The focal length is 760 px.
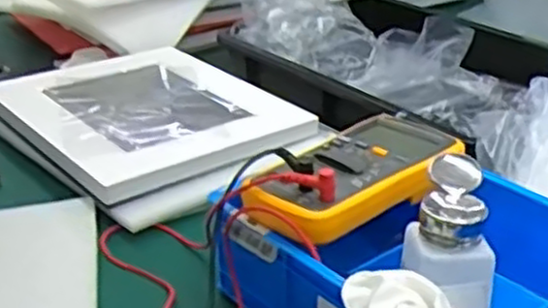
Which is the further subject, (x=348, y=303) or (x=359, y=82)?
(x=359, y=82)

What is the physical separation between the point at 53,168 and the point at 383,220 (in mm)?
344

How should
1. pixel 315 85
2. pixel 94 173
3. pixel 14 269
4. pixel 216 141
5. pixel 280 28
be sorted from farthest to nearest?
pixel 280 28 → pixel 315 85 → pixel 216 141 → pixel 94 173 → pixel 14 269

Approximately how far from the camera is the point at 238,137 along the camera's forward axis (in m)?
0.77

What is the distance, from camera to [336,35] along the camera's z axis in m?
0.97

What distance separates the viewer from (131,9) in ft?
3.33

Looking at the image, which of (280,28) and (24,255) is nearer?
(24,255)

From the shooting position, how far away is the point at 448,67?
875 mm

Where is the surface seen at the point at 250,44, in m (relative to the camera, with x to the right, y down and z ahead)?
(-0.029, -0.137, 0.953)

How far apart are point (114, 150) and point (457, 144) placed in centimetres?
33.3

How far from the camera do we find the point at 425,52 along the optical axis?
0.86 m

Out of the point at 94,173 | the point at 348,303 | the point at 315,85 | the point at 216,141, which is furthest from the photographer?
the point at 315,85

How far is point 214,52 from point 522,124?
0.49 m

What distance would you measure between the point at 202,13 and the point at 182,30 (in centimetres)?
3.8

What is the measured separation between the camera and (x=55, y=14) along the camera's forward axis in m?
1.01

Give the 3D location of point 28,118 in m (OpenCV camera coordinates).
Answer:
(-0.252, -0.036, 0.797)

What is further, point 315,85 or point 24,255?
point 315,85

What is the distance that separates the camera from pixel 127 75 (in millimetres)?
936

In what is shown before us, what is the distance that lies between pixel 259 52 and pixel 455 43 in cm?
23.9

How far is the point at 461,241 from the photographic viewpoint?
0.46m

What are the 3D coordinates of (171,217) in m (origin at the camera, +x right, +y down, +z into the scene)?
(-0.095, 0.059, 0.707)

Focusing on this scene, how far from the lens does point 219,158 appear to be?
0.74 m

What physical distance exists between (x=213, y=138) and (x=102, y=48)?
1.008 ft
